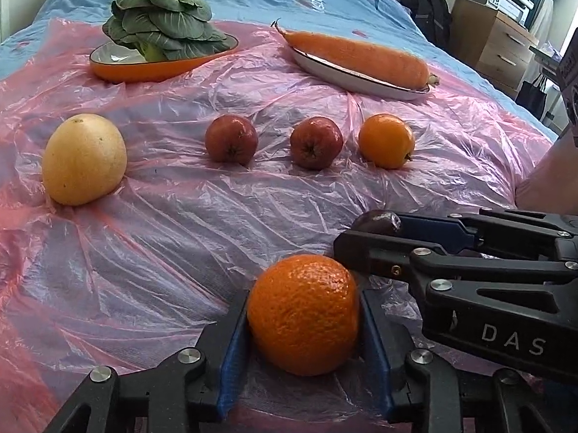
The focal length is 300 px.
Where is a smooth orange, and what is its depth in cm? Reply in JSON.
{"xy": [387, 140], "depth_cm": 19.7}
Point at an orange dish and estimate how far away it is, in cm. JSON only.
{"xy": [144, 68], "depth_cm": 21.7}
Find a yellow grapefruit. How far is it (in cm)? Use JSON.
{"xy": [84, 159], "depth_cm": 11.9}
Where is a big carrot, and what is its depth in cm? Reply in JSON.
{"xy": [361, 53], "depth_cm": 31.4}
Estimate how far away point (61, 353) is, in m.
0.075
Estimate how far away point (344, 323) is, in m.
0.093
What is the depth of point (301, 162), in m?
0.185
